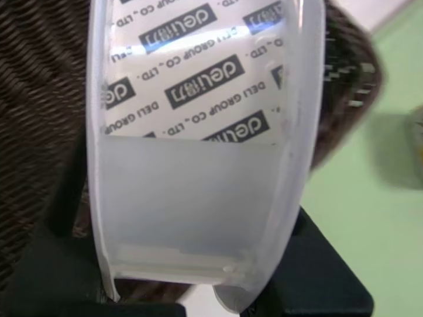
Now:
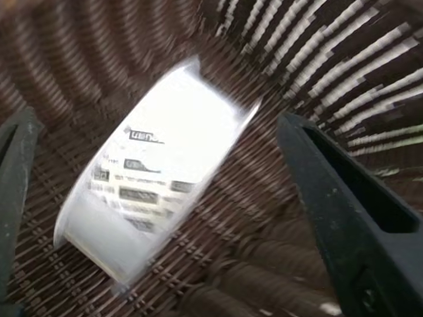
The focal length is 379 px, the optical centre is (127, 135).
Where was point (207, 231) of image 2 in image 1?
hidden
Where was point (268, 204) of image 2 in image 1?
hidden
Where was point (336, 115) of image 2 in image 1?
hidden
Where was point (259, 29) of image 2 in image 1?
hidden
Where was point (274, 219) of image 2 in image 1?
hidden
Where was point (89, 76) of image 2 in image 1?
[37, 55]
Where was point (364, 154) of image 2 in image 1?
hidden
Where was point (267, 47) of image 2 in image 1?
hidden
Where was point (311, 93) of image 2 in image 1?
hidden
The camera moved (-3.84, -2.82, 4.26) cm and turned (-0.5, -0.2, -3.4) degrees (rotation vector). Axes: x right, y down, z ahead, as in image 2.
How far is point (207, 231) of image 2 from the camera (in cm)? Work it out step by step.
In image 1: hidden, so can't triangulate
Estimated depth ~ 23.3 cm
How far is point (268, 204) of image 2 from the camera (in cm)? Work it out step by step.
In image 1: hidden, so can't triangulate
Estimated depth ~ 23.9 cm
